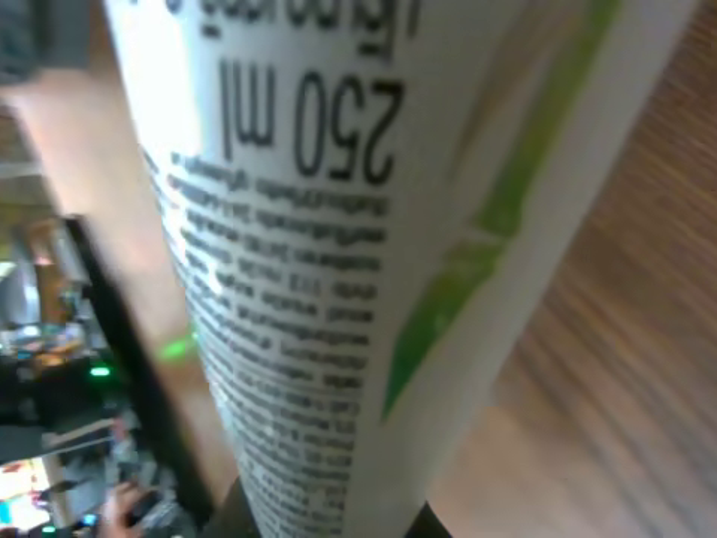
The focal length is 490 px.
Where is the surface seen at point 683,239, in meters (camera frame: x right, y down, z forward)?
(0.072, -0.007, 0.112)

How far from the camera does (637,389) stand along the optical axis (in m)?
0.126

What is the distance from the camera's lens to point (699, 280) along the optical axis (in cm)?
11.2

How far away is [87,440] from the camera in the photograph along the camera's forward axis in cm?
41.4

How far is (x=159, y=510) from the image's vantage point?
1.324 ft

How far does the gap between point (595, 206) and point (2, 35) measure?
43.4 centimetres

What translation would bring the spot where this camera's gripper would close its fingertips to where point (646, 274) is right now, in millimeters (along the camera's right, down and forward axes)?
(75, -33, 25)

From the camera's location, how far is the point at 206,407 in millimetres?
340

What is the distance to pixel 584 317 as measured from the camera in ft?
0.433

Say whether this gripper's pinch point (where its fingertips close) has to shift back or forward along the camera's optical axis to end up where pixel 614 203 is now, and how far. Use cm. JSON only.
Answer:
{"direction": "forward", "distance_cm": 2.7}

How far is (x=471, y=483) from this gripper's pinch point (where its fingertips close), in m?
0.099

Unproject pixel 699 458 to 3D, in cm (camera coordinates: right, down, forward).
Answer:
(8.0, 4.4, 11.9)

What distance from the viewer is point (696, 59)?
0.342 feet

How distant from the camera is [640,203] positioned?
0.117 meters

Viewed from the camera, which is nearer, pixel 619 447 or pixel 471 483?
pixel 619 447

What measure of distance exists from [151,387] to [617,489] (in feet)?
1.288

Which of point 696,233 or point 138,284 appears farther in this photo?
point 138,284

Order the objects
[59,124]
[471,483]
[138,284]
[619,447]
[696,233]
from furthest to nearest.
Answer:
[59,124] > [138,284] > [471,483] > [619,447] > [696,233]

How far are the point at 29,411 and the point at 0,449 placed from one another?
0.037 metres

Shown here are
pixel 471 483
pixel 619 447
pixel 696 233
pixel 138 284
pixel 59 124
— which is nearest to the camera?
pixel 696 233

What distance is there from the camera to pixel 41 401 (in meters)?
0.380

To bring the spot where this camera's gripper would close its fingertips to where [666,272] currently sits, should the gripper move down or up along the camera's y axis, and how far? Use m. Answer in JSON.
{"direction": "up", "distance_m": 0.034}

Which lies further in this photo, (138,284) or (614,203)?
(138,284)

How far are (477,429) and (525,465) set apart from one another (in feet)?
0.059

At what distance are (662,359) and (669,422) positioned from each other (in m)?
0.016

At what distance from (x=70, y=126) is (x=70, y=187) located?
7.4 centimetres

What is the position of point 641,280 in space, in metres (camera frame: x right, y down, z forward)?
(0.067, 0.003, 0.120)
